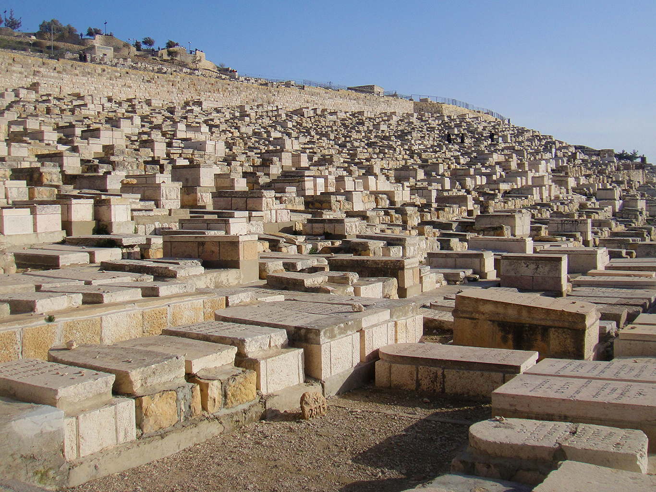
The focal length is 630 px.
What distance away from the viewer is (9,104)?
22.4 metres

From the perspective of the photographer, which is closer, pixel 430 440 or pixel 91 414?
pixel 91 414

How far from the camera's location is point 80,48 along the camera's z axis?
49.6 m

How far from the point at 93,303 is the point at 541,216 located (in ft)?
53.4

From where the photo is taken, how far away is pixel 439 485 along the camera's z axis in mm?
2896

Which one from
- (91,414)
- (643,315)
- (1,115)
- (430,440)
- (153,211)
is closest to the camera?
(91,414)

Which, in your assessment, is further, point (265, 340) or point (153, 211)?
point (153, 211)

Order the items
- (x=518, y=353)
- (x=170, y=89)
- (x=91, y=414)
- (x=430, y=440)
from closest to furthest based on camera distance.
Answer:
(x=91, y=414) < (x=430, y=440) < (x=518, y=353) < (x=170, y=89)

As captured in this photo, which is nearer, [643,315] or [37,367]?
[37,367]

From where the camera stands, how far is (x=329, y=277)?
7.02 m

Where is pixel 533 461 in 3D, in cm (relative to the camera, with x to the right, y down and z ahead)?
(98, 103, 299)

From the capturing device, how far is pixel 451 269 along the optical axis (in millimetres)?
10047

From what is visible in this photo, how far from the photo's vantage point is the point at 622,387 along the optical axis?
3686 millimetres

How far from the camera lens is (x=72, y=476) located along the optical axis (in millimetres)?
3113

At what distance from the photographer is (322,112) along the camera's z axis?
39906 millimetres

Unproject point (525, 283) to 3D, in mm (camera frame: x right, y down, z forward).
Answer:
(2811, 536, 8945)

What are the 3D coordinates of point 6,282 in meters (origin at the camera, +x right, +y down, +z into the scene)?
(-2.84, 0.32, 5.55)

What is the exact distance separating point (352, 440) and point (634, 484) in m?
1.73

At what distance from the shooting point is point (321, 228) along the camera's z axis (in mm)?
11195

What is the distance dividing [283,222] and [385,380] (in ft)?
23.5

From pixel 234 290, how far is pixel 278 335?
1.62 meters

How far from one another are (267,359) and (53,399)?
1443mm

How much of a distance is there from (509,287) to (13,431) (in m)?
7.29
